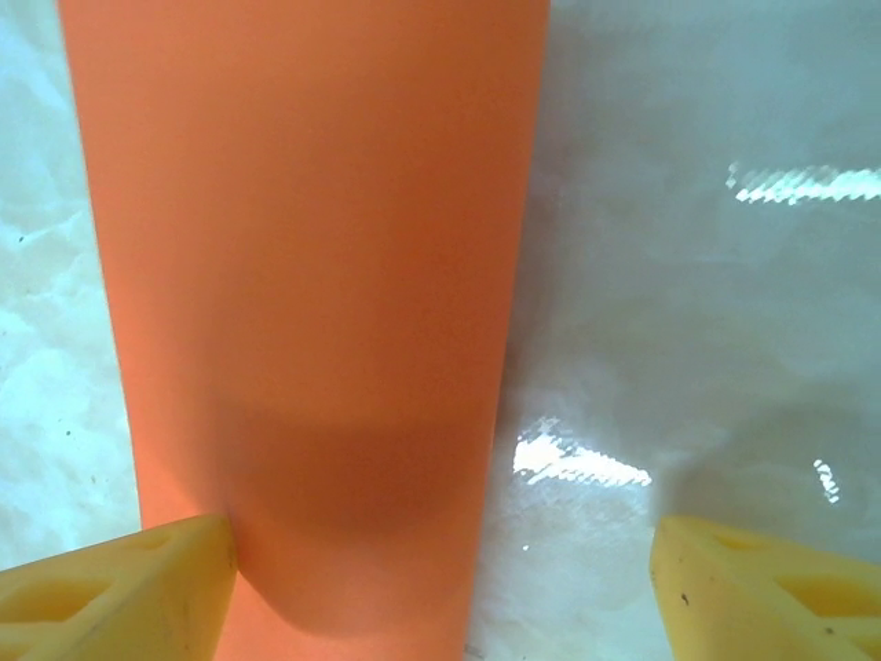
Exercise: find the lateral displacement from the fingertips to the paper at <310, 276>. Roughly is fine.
2cm left
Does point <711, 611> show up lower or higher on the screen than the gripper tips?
lower
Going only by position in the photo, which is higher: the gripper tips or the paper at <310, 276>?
the paper at <310, 276>
